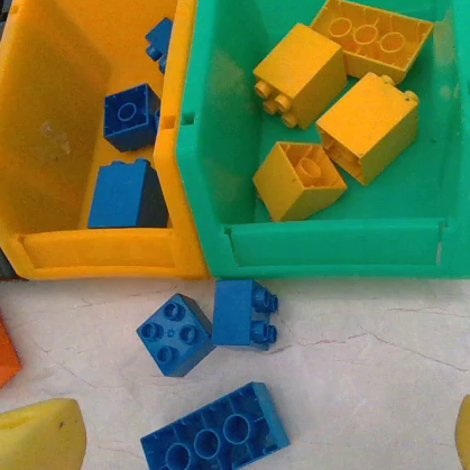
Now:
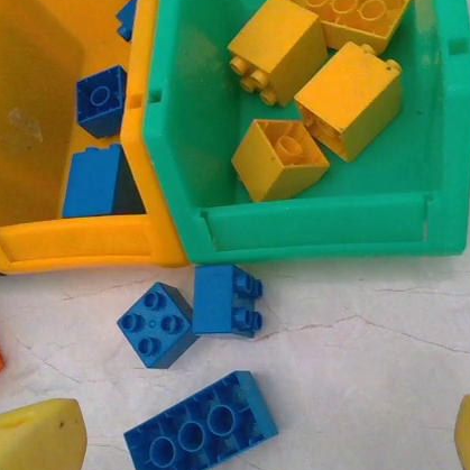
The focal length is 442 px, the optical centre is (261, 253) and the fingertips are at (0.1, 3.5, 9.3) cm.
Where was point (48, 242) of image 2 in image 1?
[73, 251]
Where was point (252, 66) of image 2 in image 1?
[276, 91]
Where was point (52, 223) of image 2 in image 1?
[78, 233]
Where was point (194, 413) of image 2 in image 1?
[210, 421]
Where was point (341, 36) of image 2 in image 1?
[362, 66]
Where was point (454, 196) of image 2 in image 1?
[468, 225]
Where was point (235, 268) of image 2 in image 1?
[254, 283]
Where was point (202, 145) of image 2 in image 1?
[227, 164]
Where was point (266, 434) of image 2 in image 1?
[279, 444]
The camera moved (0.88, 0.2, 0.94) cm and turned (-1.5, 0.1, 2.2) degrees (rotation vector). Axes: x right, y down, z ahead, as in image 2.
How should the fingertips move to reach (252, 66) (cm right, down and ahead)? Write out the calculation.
In image 1: (276, 91)
Lens distortion: small
Corrected for the turn = (276, 91) rotated by (1.5, -0.1, -2.2) degrees = (269, 77)
Shift in x = 269 − 252 = 17 px
Pixels from centre = 269 − 261 = 8 px
Depth = (focal length × move right − pixels from centre × move ahead) / shift = (442 × 0.88 − 8 × 0.94) / 17 = (388.96 − 7.52) / 17 = 381.44 / 17 = 22.4 cm
Right of the camera = (x − centre x) × depth / focal length = (252 − 261) × 22.4 / 442 = -0.5 cm
Down from the camera = (y − centre y) × depth / focal length = (66 − 253) × 22.4 / 442 = -9.5 cm
Offset = (right, down, depth) − fingertips = (-0.5, -9.5, 22.4) − (0.1, 3.5, 9.3) = (-0.6, -13.0, 13.1) cm
If I closed now, would that point be between the fingertips? no
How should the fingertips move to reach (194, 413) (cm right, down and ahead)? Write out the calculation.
In image 1: (210, 421)
Lens distortion: small
Corrected for the turn = (210, 421) rotated by (1.5, -0.1, -2.2) degrees = (216, 410)
Shift in x = 216 − 194 = 22 px
Pixels from centre = 216 − 261 = -45 px
Depth = (focal length × move right − pixels from centre × move ahead) / shift = (442 × 0.88 − (-45) × 0.94) / 22 = (388.96 − (-42.3)) / 22 = 431.26 / 22 = 19.6 cm
Right of the camera = (x − centre x) × depth / focal length = (194 − 261) × 19.6 / 442 = -3.0 cm
Down from the camera = (y − centre y) × depth / focal length = (413 − 253) × 19.6 / 442 = 7.1 cm
Offset = (right, down, depth) − fingertips = (-3.0, 7.1, 19.6) − (0.1, 3.5, 9.3) = (-3.1, 3.6, 10.3) cm
If I closed now, would that point be between the fingertips? no
